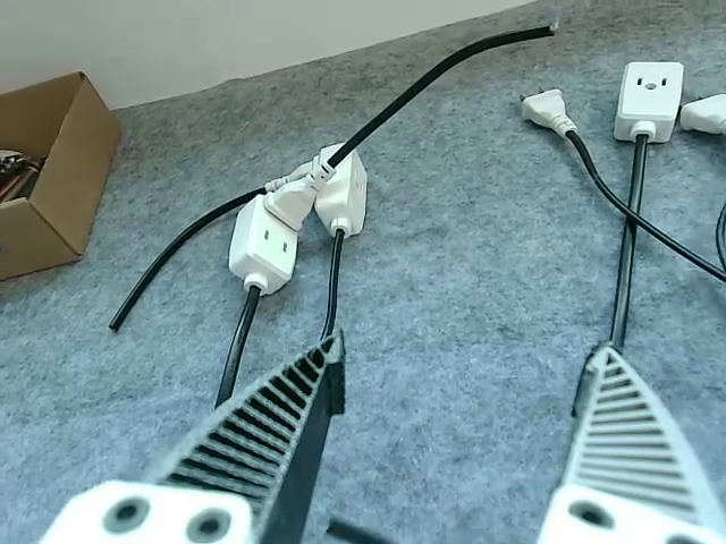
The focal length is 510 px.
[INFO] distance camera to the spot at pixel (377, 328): 23.5 cm
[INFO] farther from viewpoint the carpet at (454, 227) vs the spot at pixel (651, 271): the carpet at (454, 227)
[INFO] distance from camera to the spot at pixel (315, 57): 41.5 cm
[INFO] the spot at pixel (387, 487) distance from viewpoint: 18.9 cm
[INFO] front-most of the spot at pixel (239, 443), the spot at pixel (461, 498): the spot at pixel (239, 443)
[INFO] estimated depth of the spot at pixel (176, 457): 8.6 cm
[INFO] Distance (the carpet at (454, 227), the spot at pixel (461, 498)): 13.4 cm
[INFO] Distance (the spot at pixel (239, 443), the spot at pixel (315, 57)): 38.3 cm
